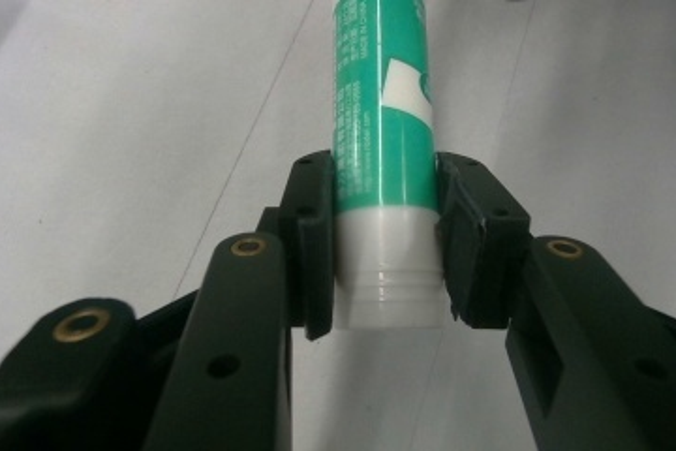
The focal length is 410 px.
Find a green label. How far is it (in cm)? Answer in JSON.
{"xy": [382, 108], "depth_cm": 8.4}
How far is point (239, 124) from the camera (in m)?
0.162
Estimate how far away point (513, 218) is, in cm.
7.0
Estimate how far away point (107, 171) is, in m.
0.158
